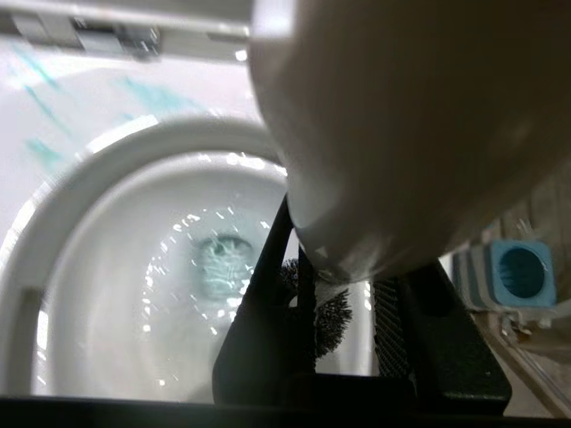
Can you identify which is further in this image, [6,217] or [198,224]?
[198,224]

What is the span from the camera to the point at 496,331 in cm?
66.9

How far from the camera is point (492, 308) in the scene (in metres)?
0.588

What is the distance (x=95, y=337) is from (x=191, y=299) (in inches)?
4.46

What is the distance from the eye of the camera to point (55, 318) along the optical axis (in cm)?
32.7

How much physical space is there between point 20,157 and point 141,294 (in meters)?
0.180

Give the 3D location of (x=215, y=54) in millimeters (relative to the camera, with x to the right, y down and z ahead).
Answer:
(-57, -130, 317)

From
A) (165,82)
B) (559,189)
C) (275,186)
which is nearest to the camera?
(165,82)

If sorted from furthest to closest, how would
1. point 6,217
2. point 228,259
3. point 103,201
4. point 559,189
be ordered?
point 559,189
point 228,259
point 103,201
point 6,217

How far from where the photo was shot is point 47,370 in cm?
31.4

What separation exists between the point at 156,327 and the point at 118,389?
69 millimetres

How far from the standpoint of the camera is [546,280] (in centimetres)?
56.4

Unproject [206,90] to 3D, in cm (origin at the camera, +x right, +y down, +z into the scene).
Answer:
(-6.5, -10.1, 31.9)

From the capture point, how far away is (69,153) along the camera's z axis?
29.3 cm

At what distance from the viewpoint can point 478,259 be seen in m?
0.603

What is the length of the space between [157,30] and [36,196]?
5.91 inches

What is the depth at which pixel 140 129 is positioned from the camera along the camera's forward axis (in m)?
0.305

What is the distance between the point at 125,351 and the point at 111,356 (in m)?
0.015

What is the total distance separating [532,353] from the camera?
0.662 metres

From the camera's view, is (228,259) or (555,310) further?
(555,310)

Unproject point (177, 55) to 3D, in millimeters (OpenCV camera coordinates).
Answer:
(-88, -130, 319)

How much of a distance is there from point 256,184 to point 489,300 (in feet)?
1.370

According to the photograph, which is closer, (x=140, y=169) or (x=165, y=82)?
(x=165, y=82)
